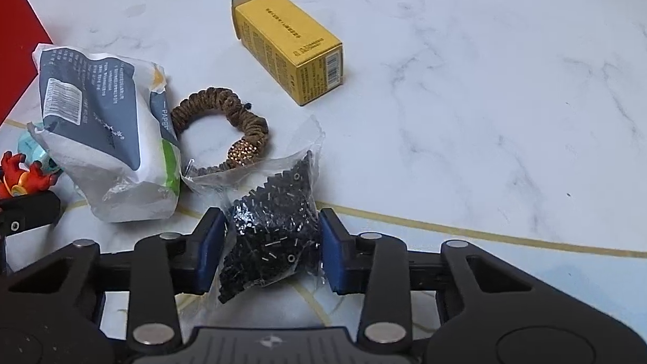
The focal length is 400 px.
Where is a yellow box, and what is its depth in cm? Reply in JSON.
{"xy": [289, 43], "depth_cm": 20.7}
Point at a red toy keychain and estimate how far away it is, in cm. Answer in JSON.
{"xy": [20, 179], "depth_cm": 18.0}
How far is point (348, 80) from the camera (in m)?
0.227
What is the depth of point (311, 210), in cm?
13.4
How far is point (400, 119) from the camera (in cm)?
20.4
